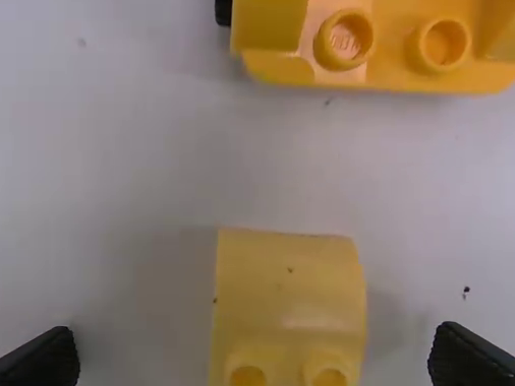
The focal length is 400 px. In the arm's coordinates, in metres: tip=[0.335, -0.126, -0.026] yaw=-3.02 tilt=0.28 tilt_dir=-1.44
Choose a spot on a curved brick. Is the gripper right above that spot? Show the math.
Curved brick: at (291, 280)
Going straight down, the gripper lands at: (255, 346)
Error right in the image ≈ 0.008 m
Error up in the image ≈ 0.021 m
Image right, in the arm's axes = (cos(yaw), sin(yaw)) = (cos(-3.02), sin(-3.02)) = (-0.993, -0.121)
Image up, in the arm's axes = (-sin(yaw), cos(yaw)) = (0.121, -0.993)
Move = error right · image right + error up · image up = 0.008 · (-0.993, -0.121) + 0.021 · (0.121, -0.993) = (-0.005, -0.022) m
Goal = tip + move = (0.335, -0.126) + (-0.005, -0.022) = (0.330, -0.148) m
Length of the move = √((-0.005)² + (-0.022)²) = 0.023 m
Lined up (within 0.02 m)? 0.023 ≥ 0.02, so no
